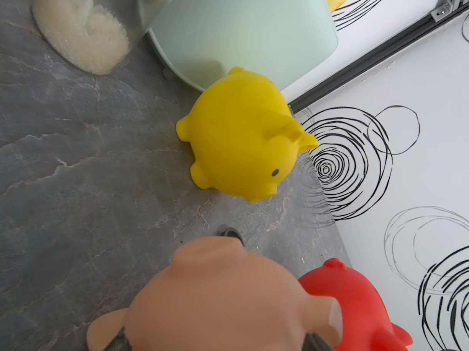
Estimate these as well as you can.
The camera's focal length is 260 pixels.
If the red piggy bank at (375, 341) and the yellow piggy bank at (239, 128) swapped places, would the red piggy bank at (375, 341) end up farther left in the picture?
Yes.

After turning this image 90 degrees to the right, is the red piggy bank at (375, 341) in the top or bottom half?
Bottom.

